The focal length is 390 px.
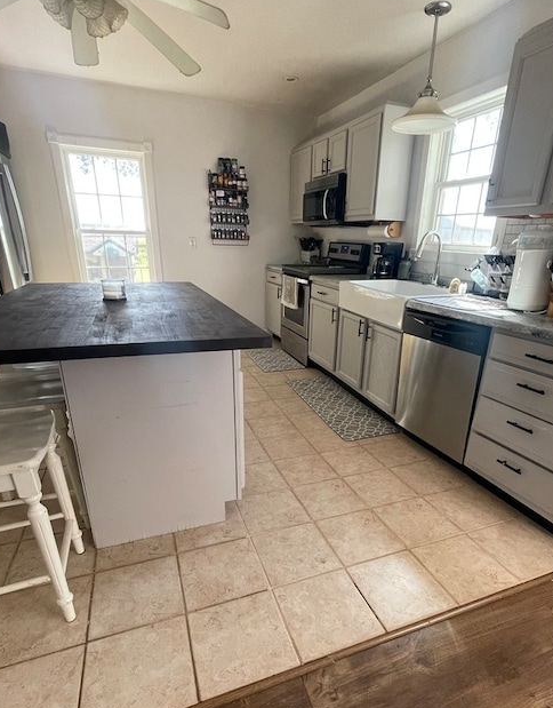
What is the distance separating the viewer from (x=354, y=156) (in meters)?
3.58

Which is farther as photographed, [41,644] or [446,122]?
[446,122]

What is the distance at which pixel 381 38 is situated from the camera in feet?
9.53

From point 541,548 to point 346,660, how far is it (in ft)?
3.49

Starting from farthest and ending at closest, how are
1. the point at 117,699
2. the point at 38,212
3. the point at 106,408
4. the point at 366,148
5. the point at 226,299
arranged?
the point at 226,299 → the point at 38,212 → the point at 366,148 → the point at 106,408 → the point at 117,699

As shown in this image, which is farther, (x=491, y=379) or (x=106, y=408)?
(x=491, y=379)

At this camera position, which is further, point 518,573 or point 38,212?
point 38,212

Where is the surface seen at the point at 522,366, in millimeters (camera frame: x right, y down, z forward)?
(1153, 66, 1755)

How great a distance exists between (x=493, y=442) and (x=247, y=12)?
9.91 ft

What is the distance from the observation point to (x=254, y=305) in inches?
201

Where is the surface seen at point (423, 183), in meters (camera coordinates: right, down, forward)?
(1.20, -1.36, 3.21)

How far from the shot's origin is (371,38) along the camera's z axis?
9.55 feet

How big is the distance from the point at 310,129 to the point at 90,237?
2.81m

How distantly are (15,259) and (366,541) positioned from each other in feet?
11.7

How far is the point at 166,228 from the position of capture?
4.55 metres

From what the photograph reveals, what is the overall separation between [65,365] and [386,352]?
6.61 feet

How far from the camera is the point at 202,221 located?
15.3ft

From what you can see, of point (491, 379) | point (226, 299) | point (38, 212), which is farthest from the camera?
point (226, 299)

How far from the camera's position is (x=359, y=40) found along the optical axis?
296 centimetres

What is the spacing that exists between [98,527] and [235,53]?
3.53 m

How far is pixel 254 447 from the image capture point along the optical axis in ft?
8.04

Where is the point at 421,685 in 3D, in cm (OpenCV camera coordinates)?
(44, 102, 109)

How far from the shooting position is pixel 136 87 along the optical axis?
4.17 meters
